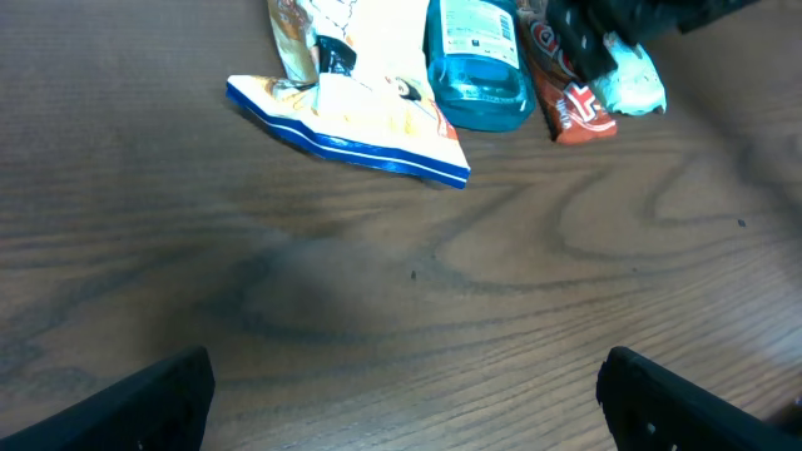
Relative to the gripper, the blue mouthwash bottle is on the right.
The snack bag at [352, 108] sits 7.9 inches from the camera.
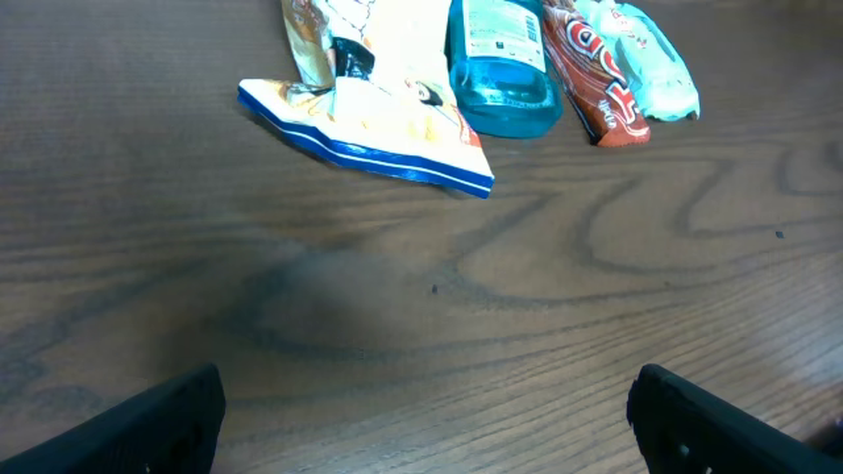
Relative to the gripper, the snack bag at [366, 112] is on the left.
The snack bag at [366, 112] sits 7.8 inches from the camera.
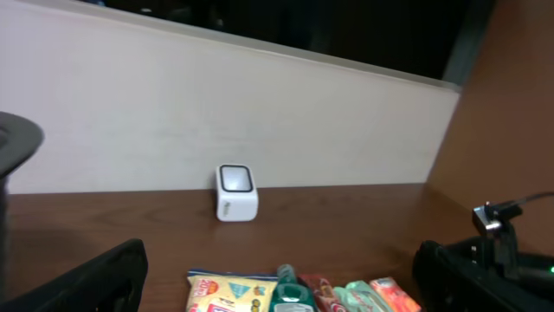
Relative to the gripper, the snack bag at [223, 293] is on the left.
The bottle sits 16.6 inches from the camera.
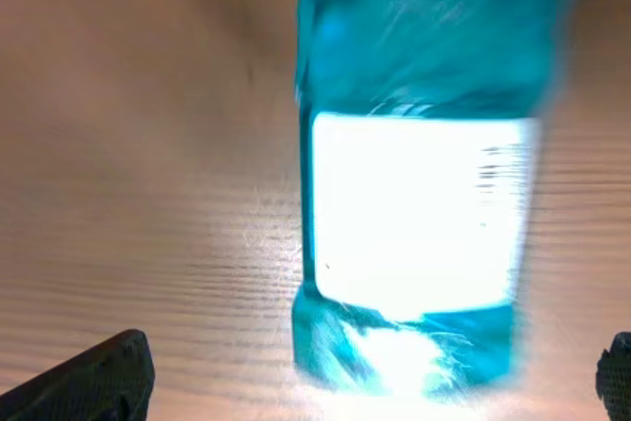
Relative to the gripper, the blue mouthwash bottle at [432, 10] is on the right.
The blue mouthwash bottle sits 4.8 inches from the camera.
